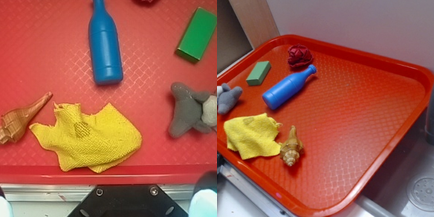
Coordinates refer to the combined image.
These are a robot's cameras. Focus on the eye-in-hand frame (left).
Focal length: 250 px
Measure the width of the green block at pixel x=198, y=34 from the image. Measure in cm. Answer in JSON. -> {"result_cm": 3.1}
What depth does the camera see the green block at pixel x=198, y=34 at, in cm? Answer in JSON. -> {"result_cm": 28.5}
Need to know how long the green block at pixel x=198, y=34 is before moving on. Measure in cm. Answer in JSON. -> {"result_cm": 6.5}
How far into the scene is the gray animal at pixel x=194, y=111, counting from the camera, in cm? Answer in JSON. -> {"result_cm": 26.3}
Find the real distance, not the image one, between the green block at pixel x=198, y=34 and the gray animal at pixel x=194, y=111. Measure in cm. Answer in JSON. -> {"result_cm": 9.4}
